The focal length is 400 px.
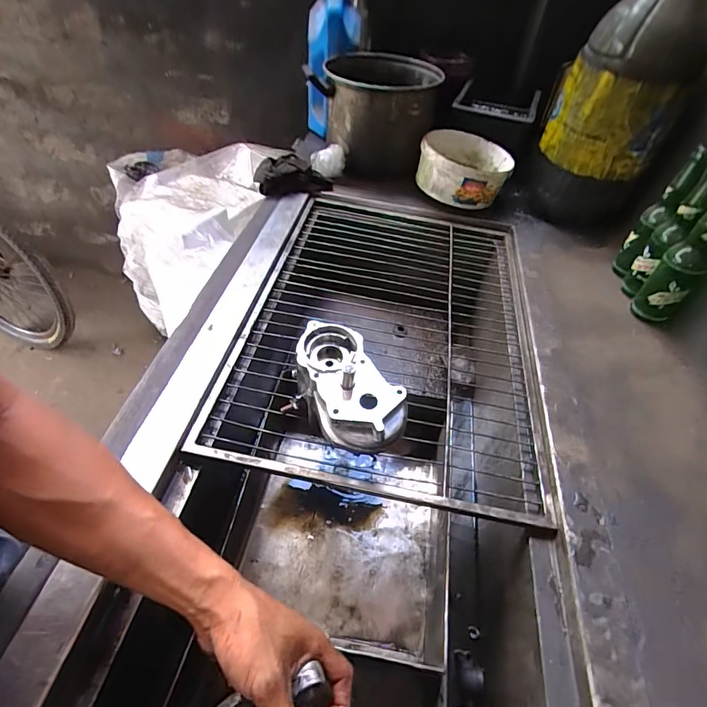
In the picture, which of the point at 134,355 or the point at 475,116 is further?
the point at 134,355

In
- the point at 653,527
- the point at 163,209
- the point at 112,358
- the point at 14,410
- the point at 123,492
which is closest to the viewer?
the point at 14,410

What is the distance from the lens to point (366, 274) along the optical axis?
0.726m

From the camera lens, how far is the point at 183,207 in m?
1.056

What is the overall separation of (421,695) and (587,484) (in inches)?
12.12

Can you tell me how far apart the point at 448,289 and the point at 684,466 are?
41.4 cm

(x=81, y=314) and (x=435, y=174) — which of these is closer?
(x=435, y=174)

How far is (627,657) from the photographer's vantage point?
359 millimetres

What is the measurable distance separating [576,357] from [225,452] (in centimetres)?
51.5

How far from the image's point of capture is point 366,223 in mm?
846

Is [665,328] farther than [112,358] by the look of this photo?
No

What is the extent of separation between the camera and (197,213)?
1035 millimetres

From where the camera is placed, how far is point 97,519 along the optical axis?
30.3cm

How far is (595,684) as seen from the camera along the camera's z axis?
1.132ft

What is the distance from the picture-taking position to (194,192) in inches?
44.96

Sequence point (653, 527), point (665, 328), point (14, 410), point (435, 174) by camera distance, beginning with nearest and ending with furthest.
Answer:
point (14, 410) → point (653, 527) → point (665, 328) → point (435, 174)

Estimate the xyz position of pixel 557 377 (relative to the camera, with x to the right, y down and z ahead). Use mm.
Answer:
(295, 35, 580)

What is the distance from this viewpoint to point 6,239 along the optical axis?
4.485 ft

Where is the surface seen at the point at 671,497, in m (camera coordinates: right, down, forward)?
(0.364, 0.164, 0.457)

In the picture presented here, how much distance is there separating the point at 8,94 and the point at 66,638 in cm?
202.1

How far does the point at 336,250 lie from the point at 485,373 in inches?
14.32

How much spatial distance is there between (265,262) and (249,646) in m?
0.560

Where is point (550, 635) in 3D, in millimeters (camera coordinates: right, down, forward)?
(191, 274, 388)
